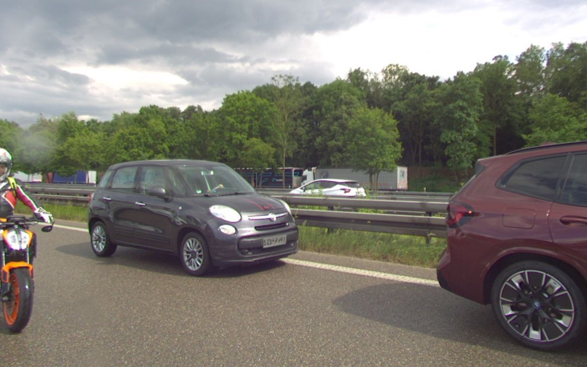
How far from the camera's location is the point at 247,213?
6.45 m

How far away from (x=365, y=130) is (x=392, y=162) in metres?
4.05

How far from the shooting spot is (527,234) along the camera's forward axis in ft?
12.5

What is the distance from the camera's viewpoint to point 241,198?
265 inches

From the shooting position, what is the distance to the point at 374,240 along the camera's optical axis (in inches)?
325

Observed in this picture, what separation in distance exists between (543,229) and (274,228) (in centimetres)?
392

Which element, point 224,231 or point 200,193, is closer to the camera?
point 224,231

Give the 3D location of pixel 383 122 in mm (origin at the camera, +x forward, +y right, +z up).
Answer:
(45754, 8612, 5701)

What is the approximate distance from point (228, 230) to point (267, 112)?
49237 millimetres

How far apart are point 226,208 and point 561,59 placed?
220 ft

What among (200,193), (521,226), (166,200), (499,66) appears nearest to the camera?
(521,226)

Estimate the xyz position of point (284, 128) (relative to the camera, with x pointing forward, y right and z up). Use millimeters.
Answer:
(56436, -1040, 6337)

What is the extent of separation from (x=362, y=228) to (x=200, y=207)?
3.01 m

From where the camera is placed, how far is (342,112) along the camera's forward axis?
7210 cm

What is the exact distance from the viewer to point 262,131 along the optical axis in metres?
57.1

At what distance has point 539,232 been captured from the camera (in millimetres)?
3790

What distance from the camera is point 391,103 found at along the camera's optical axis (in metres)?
79.2

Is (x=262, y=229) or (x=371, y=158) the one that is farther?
(x=371, y=158)

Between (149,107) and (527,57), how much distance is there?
2119 inches

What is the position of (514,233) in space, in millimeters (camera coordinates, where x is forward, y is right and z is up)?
(3896, 1790, -395)

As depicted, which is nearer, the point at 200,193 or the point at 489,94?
the point at 200,193

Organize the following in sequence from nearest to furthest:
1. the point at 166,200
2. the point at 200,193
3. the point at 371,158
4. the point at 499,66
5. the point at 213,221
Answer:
the point at 213,221, the point at 166,200, the point at 200,193, the point at 371,158, the point at 499,66

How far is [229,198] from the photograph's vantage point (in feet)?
21.5
